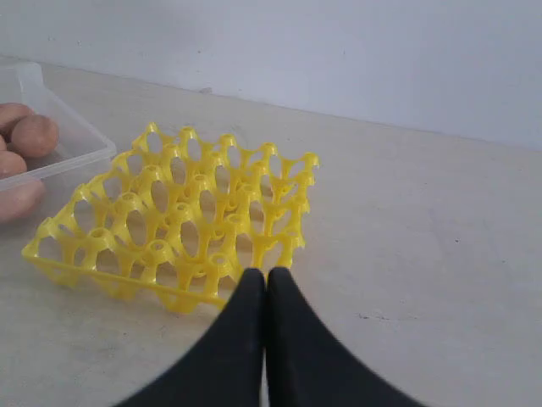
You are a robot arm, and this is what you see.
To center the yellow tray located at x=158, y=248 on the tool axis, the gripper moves 84 millimetres left and 87 millimetres down.
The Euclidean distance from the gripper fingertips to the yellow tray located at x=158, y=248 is 224 millimetres.
